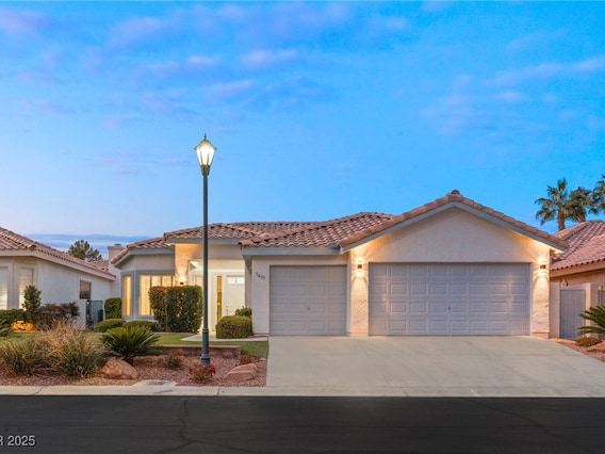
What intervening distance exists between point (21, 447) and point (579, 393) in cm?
1021

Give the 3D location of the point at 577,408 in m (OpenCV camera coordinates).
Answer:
(4.89, 3.23, 10.81)

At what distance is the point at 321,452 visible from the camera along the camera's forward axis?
774 cm

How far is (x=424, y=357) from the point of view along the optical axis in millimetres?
15792

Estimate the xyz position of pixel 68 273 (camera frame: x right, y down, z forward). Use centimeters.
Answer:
(-1151, 228, 3050)

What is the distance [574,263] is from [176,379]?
702 inches

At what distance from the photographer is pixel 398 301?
19280 mm

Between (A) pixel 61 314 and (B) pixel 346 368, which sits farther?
(A) pixel 61 314

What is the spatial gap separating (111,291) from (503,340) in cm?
2892

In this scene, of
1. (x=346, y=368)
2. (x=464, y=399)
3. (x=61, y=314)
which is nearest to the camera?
(x=464, y=399)

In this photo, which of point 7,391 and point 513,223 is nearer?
point 7,391

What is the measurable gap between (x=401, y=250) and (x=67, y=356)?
10.4 metres

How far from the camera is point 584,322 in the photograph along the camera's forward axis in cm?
1969

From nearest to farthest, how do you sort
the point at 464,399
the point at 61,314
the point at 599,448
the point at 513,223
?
1. the point at 599,448
2. the point at 464,399
3. the point at 513,223
4. the point at 61,314

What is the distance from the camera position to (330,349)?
55.2ft

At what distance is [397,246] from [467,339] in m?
3.50

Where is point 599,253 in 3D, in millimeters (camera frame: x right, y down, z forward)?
(11619, 1024, 23790)

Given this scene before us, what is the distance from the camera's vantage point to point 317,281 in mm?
19697

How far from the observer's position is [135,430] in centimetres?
876

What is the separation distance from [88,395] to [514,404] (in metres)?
7.86

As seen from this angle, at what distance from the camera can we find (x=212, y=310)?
25058mm

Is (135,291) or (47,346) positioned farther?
(135,291)

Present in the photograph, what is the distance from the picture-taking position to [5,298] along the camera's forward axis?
79.6 ft
